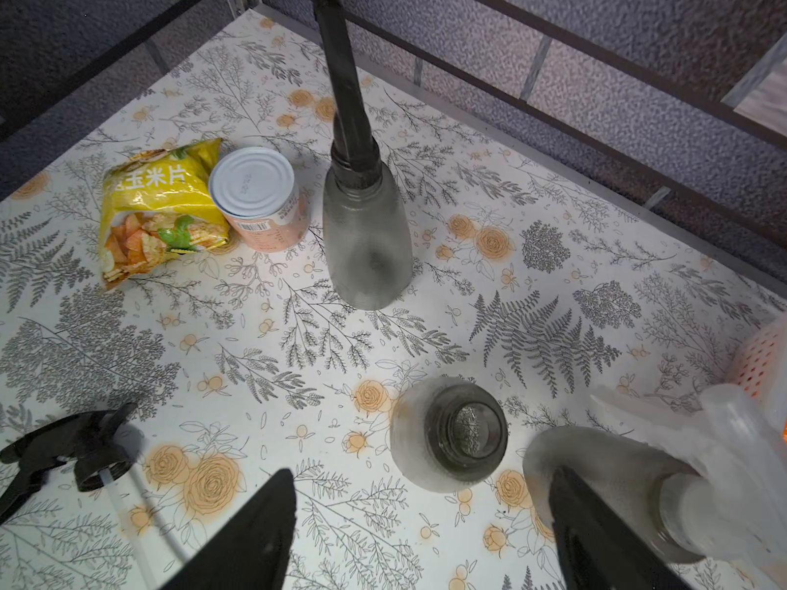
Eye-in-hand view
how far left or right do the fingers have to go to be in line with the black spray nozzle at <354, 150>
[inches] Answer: 1.5in to the left
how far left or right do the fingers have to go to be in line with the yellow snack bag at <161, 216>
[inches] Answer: 9.5in to the left
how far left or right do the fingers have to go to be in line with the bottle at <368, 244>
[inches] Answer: 1.6in to the left
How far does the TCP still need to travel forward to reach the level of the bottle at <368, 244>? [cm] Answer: ~17.5cm
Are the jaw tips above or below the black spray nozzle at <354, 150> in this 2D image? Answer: below
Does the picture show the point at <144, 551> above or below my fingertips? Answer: below
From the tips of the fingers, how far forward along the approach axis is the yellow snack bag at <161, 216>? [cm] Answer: ~24.0cm
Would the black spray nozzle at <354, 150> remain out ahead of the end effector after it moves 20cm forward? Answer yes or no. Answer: no
